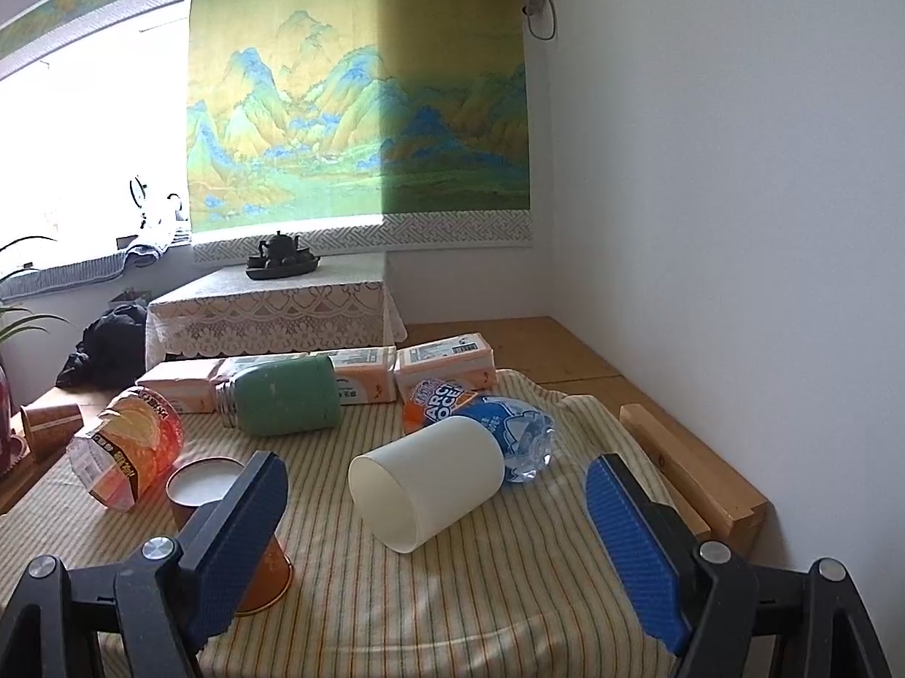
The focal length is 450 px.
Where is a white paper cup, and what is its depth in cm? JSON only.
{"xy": [418, 484], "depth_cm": 26.7}
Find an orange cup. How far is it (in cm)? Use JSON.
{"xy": [203, 480], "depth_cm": 23.1}
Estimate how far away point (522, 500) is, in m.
0.32
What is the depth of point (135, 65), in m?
1.94
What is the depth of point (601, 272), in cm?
141.5
